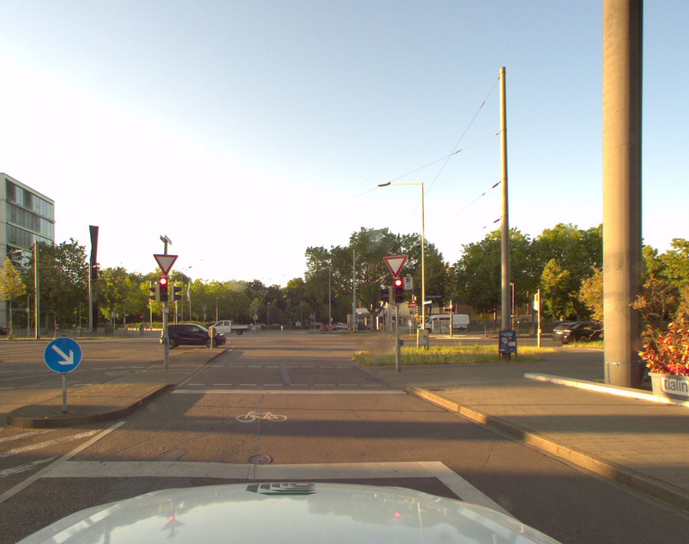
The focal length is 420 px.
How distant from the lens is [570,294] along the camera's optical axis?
11.5 meters

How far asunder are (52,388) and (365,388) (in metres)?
8.22

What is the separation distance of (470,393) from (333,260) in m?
56.8

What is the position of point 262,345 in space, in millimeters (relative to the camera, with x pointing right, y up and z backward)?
(-5728, -4950, -27855)

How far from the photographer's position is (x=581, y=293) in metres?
11.8

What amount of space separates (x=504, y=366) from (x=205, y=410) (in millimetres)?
11665

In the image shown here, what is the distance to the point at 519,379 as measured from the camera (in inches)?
455

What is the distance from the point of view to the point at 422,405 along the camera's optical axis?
826cm

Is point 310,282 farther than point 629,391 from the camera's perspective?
Yes

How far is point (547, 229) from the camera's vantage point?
7325 cm

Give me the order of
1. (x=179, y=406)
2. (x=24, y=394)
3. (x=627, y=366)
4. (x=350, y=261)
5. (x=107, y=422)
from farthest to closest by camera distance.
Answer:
(x=350, y=261)
(x=627, y=366)
(x=24, y=394)
(x=179, y=406)
(x=107, y=422)

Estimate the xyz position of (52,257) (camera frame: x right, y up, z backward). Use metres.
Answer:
(-49.82, 2.79, -65.05)

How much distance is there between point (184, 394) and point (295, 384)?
10.4 feet

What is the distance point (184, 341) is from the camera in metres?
24.2

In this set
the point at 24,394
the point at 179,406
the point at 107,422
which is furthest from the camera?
the point at 24,394

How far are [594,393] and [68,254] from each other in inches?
3005

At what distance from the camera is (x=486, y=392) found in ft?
30.2

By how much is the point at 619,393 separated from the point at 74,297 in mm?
74045

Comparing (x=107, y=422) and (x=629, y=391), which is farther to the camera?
(x=629, y=391)

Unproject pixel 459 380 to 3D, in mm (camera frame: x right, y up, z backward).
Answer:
(2946, -2862, -11421)

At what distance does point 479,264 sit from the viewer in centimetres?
6987

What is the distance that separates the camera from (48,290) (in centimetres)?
5652

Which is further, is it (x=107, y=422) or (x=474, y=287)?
(x=474, y=287)
